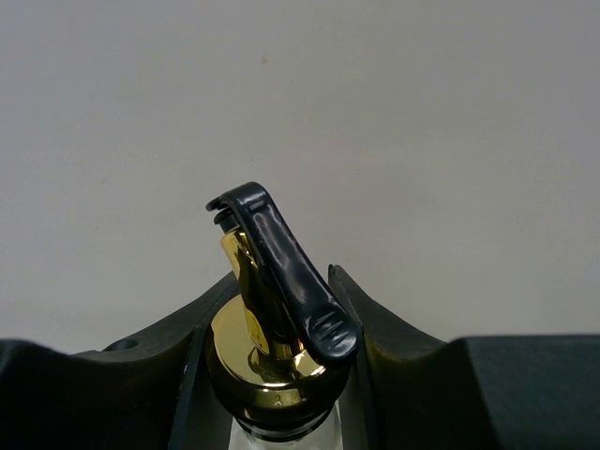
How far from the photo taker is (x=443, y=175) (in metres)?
0.23

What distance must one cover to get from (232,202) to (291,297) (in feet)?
0.08

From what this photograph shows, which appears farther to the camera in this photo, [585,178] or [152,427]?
[585,178]

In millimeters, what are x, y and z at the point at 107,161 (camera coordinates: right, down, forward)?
(-141, -48, 266)

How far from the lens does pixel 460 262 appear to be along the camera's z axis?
25.6 centimetres

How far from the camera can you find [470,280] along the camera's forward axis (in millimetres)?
264

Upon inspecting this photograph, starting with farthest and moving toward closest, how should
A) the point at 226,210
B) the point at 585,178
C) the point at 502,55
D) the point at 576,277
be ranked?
1. the point at 576,277
2. the point at 585,178
3. the point at 502,55
4. the point at 226,210

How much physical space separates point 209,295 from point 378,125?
150mm

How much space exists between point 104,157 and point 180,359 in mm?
242

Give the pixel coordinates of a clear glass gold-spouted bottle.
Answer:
(251, 361)

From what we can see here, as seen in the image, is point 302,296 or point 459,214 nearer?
point 302,296

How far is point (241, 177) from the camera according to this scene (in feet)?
0.82

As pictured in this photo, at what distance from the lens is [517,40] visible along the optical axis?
0.19m

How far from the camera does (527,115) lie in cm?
20.1

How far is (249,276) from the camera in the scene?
8.3 cm

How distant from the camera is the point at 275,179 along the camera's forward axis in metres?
0.25

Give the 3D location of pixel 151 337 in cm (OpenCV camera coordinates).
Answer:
(-3.3, 2.4, 8.1)

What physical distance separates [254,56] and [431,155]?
11.7cm
